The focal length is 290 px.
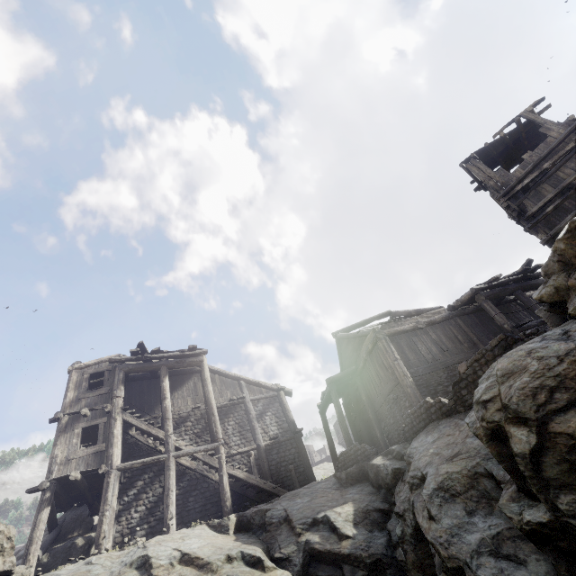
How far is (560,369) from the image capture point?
376 centimetres

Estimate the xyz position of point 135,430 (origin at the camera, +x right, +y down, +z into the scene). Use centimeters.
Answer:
(-824, 770, 1555)

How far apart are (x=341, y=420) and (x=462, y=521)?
12090 millimetres

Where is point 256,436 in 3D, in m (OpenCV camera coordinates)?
(-1.86, 8.92, 17.25)

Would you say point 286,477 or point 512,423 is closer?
point 512,423

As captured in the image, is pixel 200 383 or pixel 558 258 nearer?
pixel 558 258

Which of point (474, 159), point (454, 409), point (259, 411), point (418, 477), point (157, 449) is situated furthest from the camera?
point (259, 411)

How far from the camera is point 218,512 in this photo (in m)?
14.3

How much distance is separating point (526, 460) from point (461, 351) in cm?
1334

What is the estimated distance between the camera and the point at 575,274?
4.31 m

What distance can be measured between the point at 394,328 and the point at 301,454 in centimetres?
941

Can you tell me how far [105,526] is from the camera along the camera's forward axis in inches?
442

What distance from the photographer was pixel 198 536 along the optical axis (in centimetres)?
991

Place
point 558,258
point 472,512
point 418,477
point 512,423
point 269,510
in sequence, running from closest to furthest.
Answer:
point 512,423 → point 558,258 → point 472,512 → point 418,477 → point 269,510

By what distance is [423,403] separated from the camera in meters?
9.82

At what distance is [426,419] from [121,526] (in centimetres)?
1413

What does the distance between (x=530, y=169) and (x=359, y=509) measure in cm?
1436

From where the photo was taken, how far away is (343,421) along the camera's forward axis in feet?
56.2

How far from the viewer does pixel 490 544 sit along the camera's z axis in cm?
486

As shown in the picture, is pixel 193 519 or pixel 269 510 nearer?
pixel 269 510

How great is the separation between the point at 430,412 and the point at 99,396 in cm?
1540

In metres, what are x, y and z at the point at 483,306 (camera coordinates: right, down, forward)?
(10.06, 0.95, 14.80)

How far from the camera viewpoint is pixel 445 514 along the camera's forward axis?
592 centimetres
